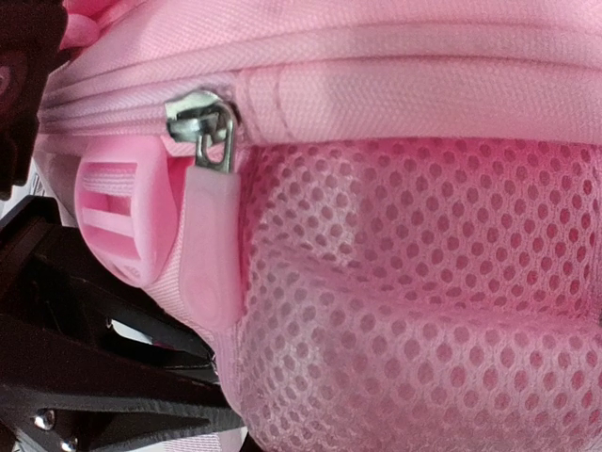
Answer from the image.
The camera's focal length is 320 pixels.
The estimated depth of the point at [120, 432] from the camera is 3.3 inches.
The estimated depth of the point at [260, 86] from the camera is 2.4 inches.
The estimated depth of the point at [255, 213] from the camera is 2.9 inches.
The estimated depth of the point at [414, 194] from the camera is 2.5 inches.
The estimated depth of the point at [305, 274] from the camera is 2.5 inches.
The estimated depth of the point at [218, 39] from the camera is 2.5 inches.
